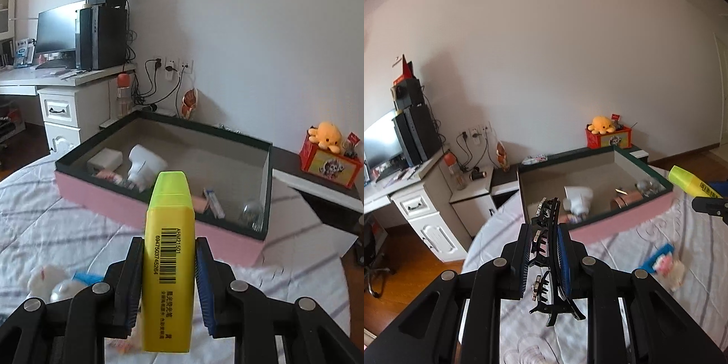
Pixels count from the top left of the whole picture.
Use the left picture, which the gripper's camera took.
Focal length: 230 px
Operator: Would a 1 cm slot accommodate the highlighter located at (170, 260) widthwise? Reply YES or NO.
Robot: NO
